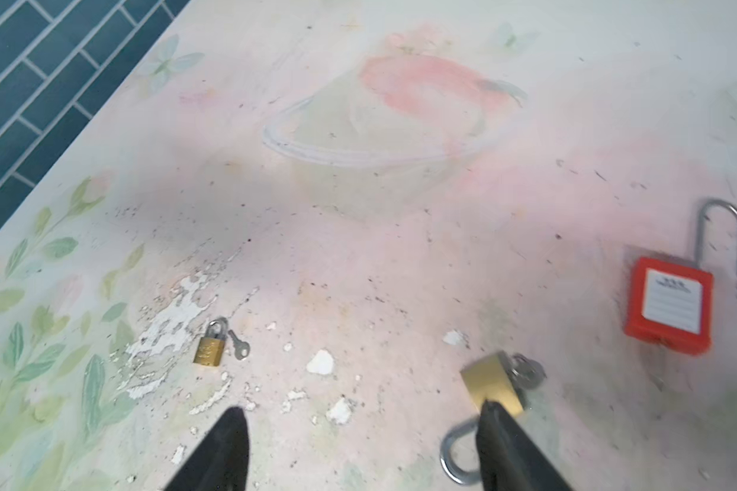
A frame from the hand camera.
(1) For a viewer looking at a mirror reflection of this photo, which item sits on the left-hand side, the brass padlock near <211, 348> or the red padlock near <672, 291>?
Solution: the red padlock
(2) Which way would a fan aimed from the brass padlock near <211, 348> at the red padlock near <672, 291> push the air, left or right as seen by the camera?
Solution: right
